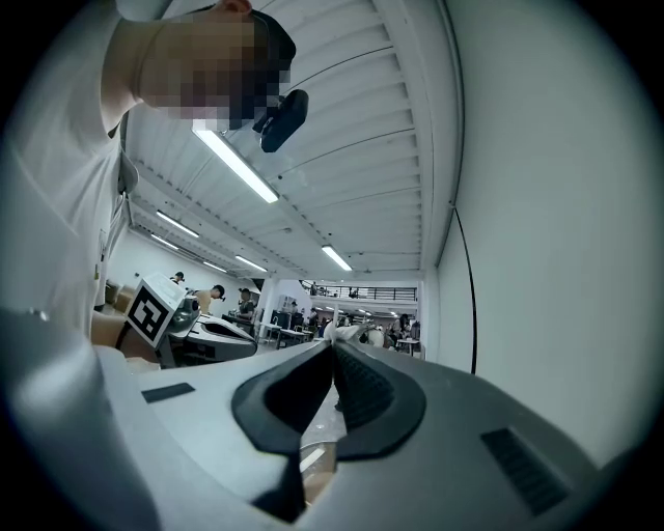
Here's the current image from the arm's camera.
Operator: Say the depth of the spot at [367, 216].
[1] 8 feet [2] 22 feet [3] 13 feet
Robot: 1
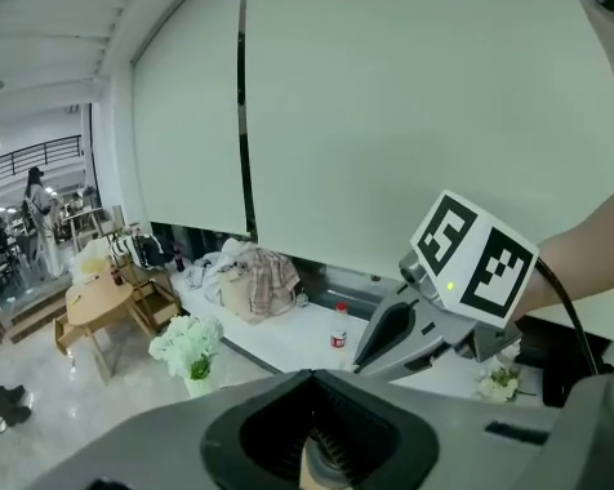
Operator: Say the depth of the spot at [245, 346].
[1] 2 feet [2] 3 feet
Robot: 2
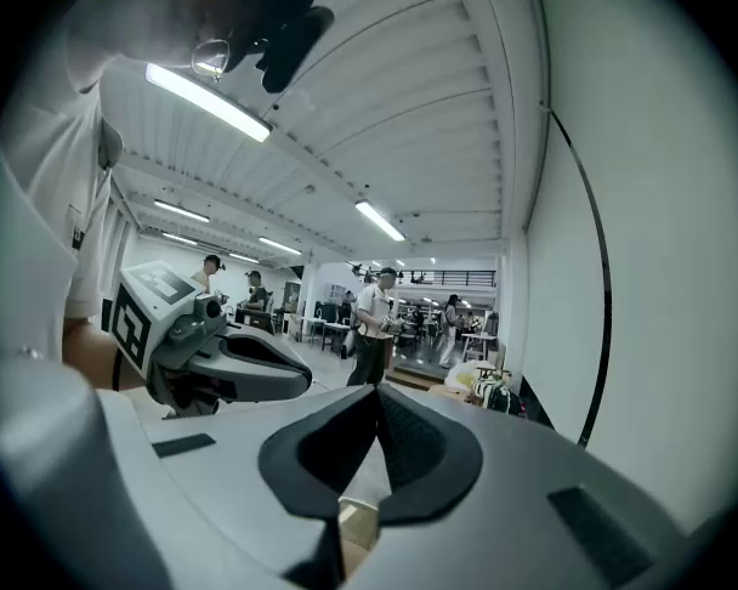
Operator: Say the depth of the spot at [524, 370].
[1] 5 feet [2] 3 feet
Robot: 1
